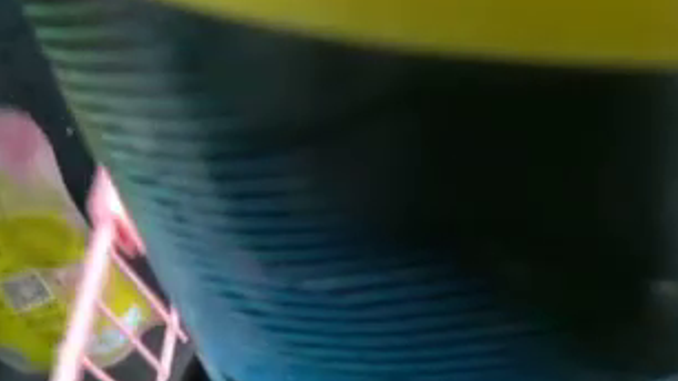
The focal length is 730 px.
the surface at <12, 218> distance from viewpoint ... 35.4 centimeters
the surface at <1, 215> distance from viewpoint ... 35.3 centimeters
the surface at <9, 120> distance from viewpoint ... 33.2 centimeters
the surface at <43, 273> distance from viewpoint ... 37.0 centimeters
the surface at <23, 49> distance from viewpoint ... 32.0 centimeters
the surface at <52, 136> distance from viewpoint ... 33.5 centimeters
